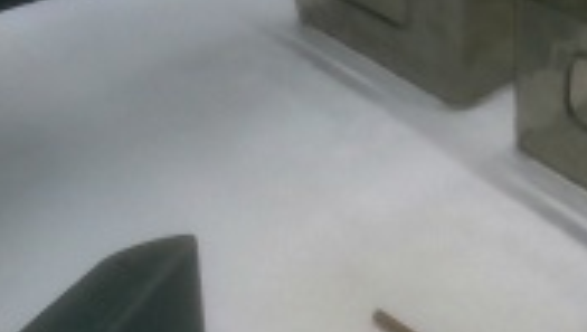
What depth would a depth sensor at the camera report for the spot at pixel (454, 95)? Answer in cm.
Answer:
About 34.5 centimetres
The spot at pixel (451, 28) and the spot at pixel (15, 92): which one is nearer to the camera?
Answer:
The spot at pixel (451, 28)
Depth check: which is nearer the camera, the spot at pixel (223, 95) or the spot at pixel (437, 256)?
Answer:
The spot at pixel (437, 256)
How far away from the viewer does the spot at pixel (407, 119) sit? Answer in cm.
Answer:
About 35.2 centimetres
